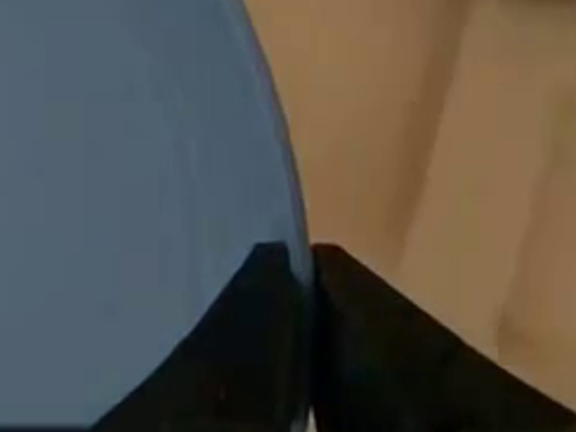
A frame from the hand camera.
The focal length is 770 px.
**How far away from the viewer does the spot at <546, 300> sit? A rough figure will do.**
It's roughly 34 cm from the lens.

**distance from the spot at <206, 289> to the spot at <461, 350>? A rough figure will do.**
I get 6 cm.

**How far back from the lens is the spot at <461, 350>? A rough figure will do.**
8 cm or so.

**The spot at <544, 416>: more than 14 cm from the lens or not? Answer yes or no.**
No

